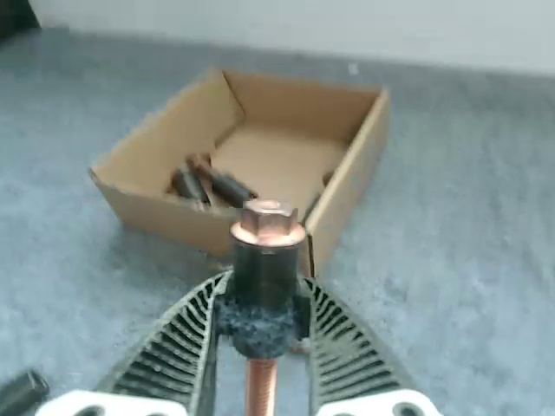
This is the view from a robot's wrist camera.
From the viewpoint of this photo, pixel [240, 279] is 11 cm away.
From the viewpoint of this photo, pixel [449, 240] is 24 cm away.
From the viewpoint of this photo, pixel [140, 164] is 27 cm away.
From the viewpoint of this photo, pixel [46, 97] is 45 cm away.
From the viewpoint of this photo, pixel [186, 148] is 30 cm away.
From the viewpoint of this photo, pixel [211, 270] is 24 cm away.
